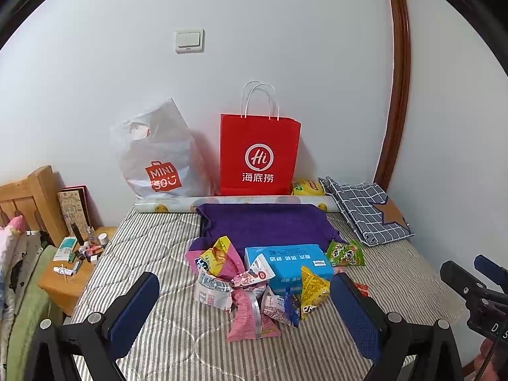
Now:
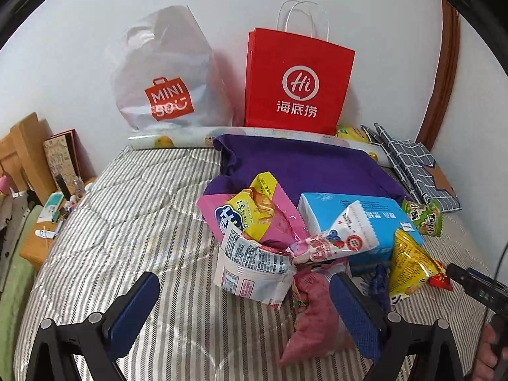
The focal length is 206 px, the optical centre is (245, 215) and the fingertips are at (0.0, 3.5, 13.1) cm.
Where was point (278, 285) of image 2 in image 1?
[227, 298]
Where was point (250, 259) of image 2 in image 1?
[211, 284]
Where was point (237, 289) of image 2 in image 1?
[206, 300]
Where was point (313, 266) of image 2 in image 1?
[243, 288]
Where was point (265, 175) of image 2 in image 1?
[223, 238]
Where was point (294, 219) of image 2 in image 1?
[238, 264]
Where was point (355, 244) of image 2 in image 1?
[262, 276]
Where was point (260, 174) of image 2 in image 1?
[221, 237]
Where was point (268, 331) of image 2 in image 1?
[223, 324]
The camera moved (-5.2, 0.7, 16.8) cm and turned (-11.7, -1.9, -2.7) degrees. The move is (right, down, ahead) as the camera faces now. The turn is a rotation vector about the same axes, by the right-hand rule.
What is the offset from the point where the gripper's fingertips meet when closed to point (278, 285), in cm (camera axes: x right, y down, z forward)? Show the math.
Match in image 1: (227, 298)
Lens distortion: too large to triangulate
Depth by eye ≈ 16.3 cm
Right of the camera ≈ 2.8 cm
Down from the camera ≈ 5.9 cm
From the fingertips = (right, down, depth) - fingertips = (2.8, 5.9, 16.3) - (0.0, 3.5, 13.1) = (2.8, 2.4, 3.2) cm
Would closing now pinch that exact spot? no
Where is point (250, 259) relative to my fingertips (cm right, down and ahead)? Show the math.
Match in image 1: (211, 284)
Lens distortion: too large to triangulate
Depth by eye ≈ 16.2 cm
Right of the camera = (x - centre x) × depth / focal length = (250 - 245) × 16.2 / 206 = 0.4 cm
Down from the camera = (y - centre y) × depth / focal length = (259 - 215) × 16.2 / 206 = 3.5 cm
From the fingertips = (right, down, depth) - fingertips = (0.4, 3.5, 16.2) - (0.0, 3.5, 13.1) = (0.4, 0.0, 3.1) cm
Would closing now pinch that exact spot? no
